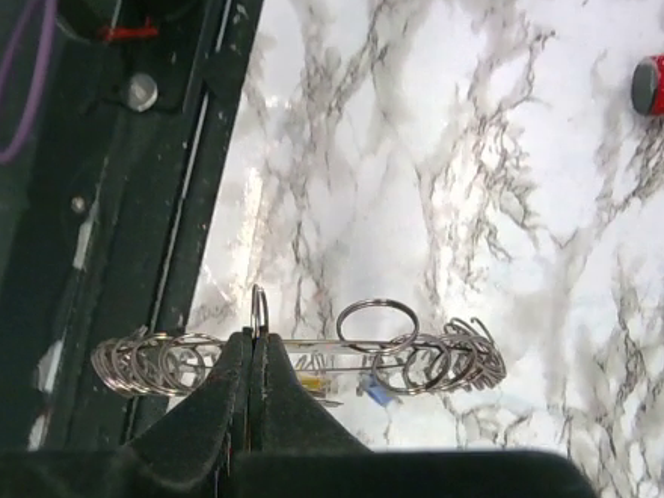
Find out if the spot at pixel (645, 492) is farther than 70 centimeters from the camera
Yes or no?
no
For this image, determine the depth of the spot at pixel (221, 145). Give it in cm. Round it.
around 46 centimeters
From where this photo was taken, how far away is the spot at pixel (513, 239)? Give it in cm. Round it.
around 43 centimeters
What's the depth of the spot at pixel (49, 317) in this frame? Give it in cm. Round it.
around 44 centimeters
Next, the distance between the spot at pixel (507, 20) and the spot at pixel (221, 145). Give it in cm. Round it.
around 23 centimeters
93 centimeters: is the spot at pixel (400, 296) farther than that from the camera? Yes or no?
no
